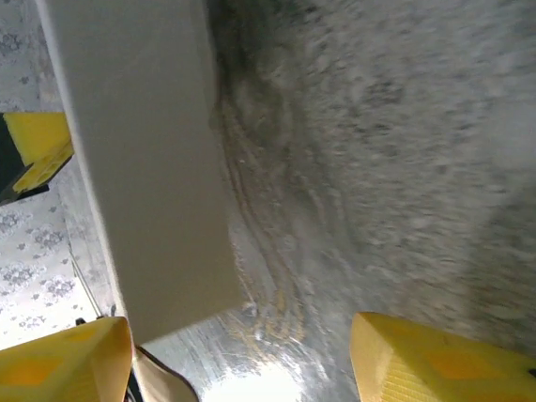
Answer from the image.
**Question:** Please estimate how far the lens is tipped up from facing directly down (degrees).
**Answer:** 55

